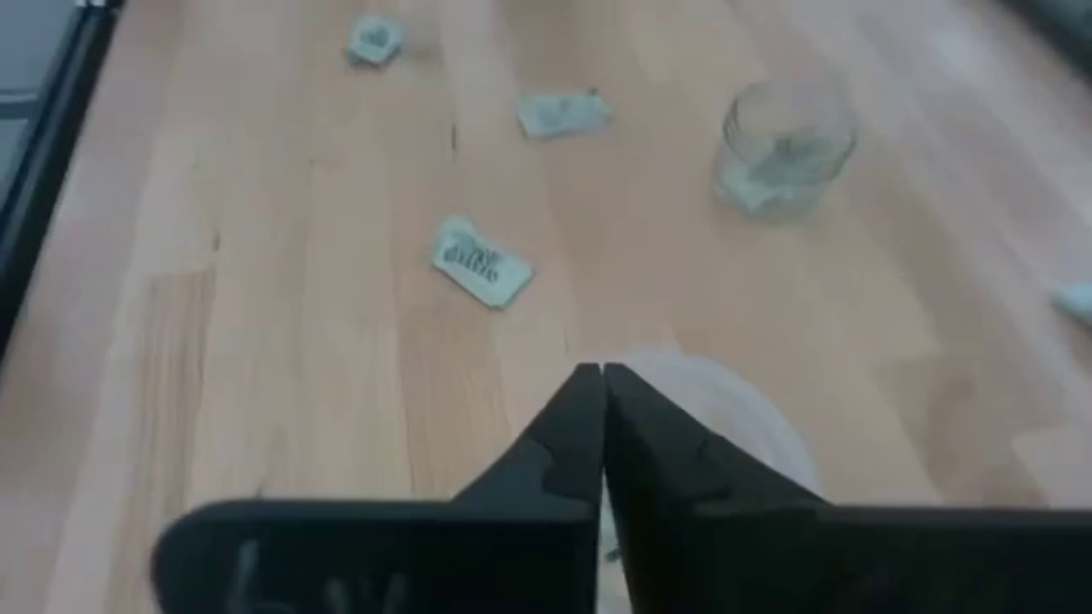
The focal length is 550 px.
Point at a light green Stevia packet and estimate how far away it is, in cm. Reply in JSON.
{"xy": [487, 270], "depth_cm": 30.0}
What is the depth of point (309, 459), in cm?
24.3
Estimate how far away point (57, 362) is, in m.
0.262
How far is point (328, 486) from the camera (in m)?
0.237
